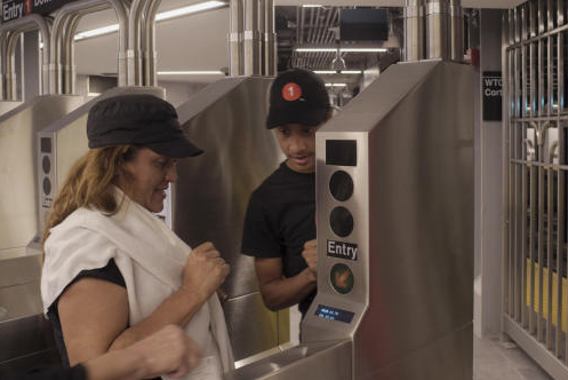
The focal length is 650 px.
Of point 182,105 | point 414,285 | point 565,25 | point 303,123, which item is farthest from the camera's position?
point 565,25

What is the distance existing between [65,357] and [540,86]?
356 centimetres

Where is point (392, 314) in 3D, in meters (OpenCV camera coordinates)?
(0.26, 0.29, 1.53)

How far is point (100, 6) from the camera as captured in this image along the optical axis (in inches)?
116

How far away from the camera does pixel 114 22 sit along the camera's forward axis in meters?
5.20

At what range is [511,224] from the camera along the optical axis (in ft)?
15.3

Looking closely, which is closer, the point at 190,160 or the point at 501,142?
the point at 190,160

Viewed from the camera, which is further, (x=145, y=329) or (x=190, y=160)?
(x=190, y=160)

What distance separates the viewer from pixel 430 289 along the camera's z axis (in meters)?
1.63

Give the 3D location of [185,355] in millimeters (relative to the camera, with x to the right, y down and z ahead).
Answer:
(-144, 245, 1006)

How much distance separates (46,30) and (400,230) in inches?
102

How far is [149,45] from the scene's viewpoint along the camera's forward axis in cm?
268

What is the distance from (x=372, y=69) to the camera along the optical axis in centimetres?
1083

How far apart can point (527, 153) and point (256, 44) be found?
2.83 metres

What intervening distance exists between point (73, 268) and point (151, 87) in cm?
139

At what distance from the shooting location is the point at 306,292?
6.21 feet

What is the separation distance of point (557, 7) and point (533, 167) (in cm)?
108

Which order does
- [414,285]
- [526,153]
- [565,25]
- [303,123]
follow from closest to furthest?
[414,285]
[303,123]
[565,25]
[526,153]

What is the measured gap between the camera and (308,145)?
6.49 ft

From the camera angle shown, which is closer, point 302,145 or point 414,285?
point 414,285

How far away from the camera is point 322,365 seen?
4.48 feet

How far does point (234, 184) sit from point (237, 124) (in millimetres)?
210

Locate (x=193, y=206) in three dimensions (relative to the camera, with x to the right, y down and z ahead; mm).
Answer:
(-289, 51, 2164)
